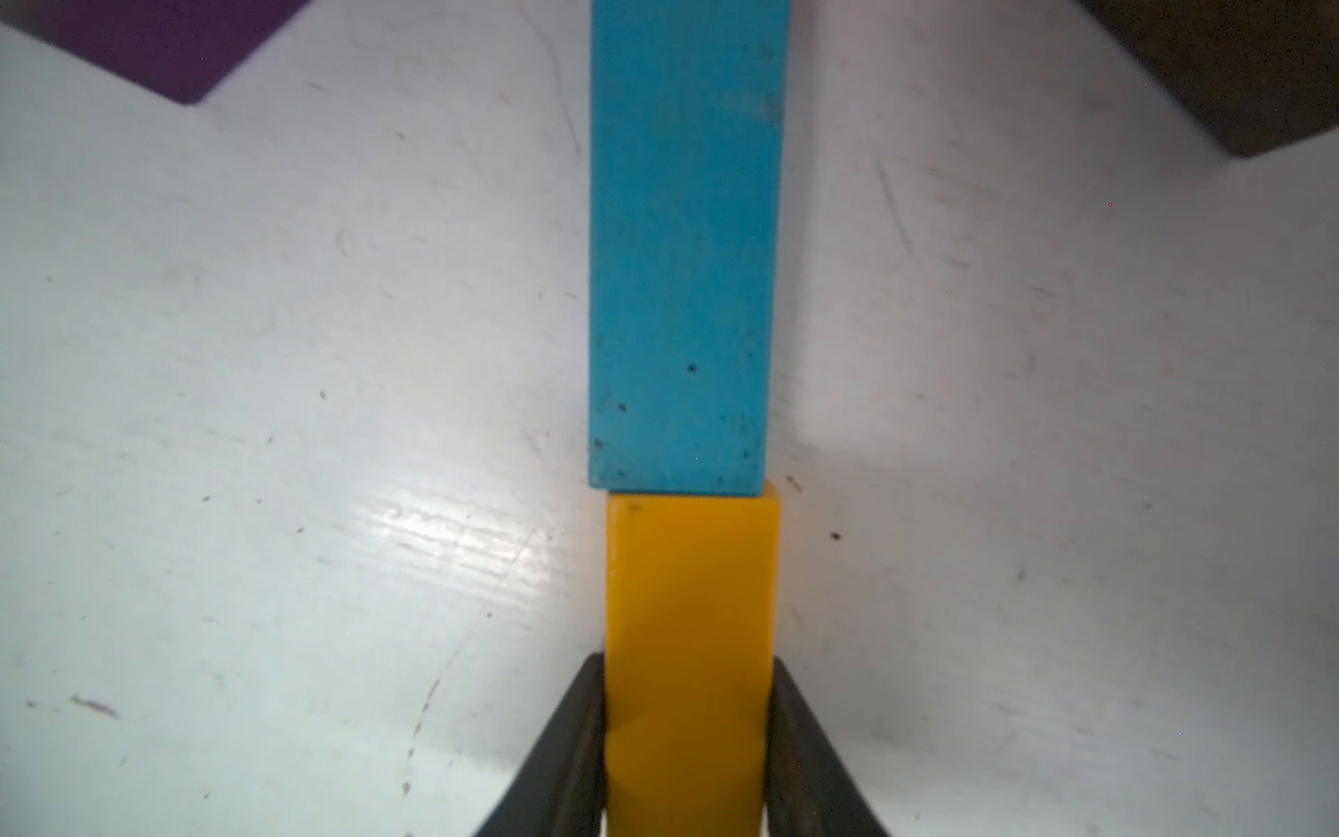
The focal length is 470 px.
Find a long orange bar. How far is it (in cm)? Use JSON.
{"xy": [691, 574], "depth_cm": 7.8}
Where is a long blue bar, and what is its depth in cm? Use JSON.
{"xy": [685, 253], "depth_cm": 7.3}
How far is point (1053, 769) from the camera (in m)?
0.102
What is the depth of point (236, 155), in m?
0.082
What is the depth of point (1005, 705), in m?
0.100
